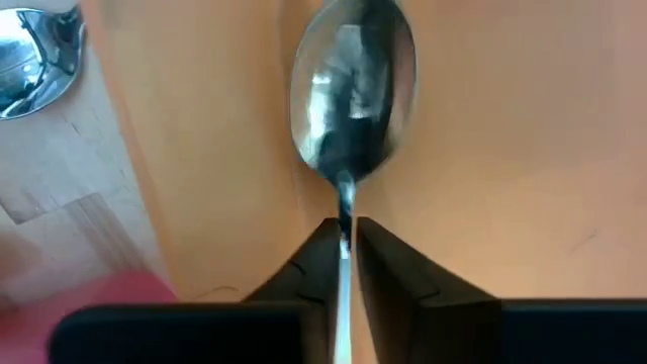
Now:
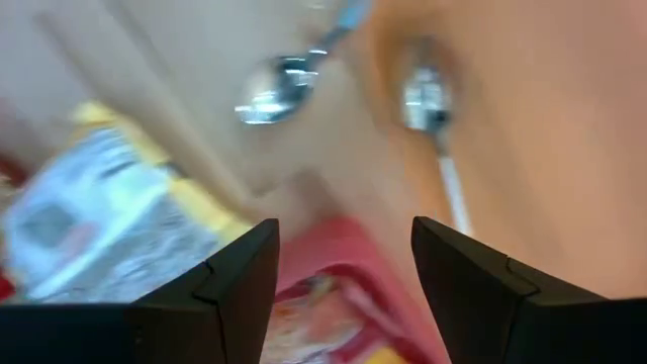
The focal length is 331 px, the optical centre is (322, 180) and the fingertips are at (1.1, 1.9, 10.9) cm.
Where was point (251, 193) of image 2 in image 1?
[6, 215]
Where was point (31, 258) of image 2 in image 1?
out of view
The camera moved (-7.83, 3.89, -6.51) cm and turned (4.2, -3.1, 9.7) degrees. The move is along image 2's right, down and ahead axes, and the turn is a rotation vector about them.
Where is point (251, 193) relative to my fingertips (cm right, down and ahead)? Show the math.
Match in image 1: (6, 215)
Lens distortion: small
Without the rotation = (6, 215) rotated by (-4.2, 3.1, -9.7) degrees = (46, 287)
Disparity in x = 46 - 251 = -205 px
Pixels from centre = 46 - 322 = -276 px
Depth = (focal length * move right - pixels from centre * move ahead) / disparity = (331 * (-7.83) - (-276) * (-6.51)) / (-205) = (-2591.73 - 1796.76) / (-205) = -4388.49 / (-205) = 21.4 cm
Right of the camera = (x - centre x) * depth / focal length = (251 - 322) * 21.4 / 331 = -4.6 cm
Down from the camera = (y - centre y) * depth / focal length = (193 - 180) * 21.4 / 331 = 0.8 cm
Offset = (right, down, depth) - fingertips = (-4.6, 0.8, 21.4) - (1.1, 1.9, 10.9) = (-5.7, -1.1, 10.5) cm
Is that point where the fingertips would close? no
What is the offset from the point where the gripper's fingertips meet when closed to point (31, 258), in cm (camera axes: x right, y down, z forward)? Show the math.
Match in image 1: out of view, so can't triangulate
Depth by eye ≈ 18.2 cm
Right of the camera ≈ -16.3 cm
Down from the camera ≈ 4.4 cm
Offset = (right, down, depth) - fingertips = (-16.3, 4.4, 18.2) - (1.1, 1.9, 10.9) = (-17.4, 2.5, 7.3) cm
Is that point where the fingertips would close? no
